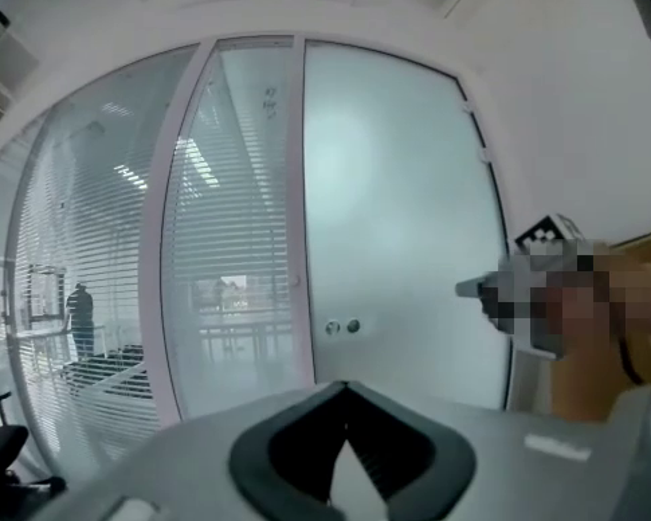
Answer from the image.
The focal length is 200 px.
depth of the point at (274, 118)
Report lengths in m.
approx. 0.599 metres
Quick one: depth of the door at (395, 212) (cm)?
approx. 63.0 centimetres
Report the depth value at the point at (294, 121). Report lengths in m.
approx. 0.606 metres
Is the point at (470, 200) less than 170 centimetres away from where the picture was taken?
yep
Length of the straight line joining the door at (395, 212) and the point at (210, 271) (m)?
approx. 0.579 metres
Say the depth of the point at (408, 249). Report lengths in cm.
approx. 61.7 centimetres
